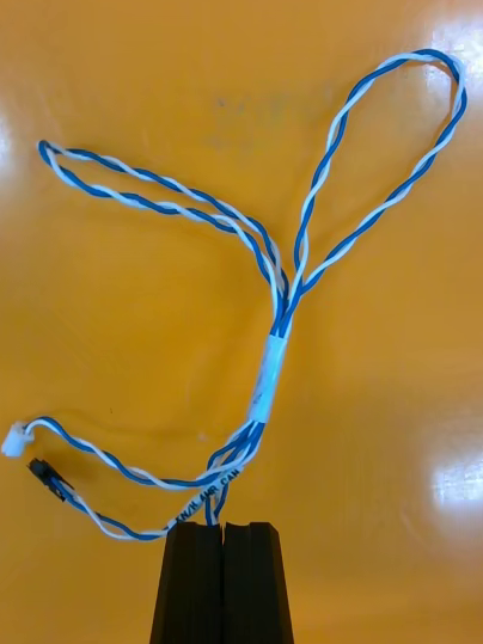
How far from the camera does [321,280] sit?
120mm

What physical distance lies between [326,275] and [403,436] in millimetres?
53

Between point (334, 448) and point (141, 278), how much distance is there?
2.83 inches

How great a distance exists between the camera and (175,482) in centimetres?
13.6

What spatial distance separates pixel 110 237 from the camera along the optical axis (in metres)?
0.115

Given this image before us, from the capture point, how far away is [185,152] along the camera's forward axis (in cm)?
10.9

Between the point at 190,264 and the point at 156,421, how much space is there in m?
0.045

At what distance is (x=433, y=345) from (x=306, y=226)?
48 millimetres

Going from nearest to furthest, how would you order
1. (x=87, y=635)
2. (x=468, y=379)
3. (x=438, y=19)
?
(x=438, y=19) < (x=468, y=379) < (x=87, y=635)

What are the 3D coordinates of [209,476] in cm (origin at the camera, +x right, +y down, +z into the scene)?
(-0.9, 4.4, 13.5)

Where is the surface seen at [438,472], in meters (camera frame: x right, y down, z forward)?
(0.057, 0.044, 0.140)

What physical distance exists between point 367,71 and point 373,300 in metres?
0.054

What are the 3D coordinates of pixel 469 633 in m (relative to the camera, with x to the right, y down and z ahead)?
(0.076, 0.104, 0.161)

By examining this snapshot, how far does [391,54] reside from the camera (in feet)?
0.344

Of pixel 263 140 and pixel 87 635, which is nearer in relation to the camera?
pixel 263 140

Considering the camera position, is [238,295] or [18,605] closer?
[238,295]

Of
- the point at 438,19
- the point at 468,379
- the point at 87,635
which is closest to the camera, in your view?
the point at 438,19

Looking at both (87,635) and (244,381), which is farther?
(87,635)

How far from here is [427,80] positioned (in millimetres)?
107

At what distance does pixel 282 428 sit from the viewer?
13.3cm

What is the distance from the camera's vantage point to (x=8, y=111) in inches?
4.11

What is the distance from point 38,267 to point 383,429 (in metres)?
0.102

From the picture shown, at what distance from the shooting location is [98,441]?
0.132 metres
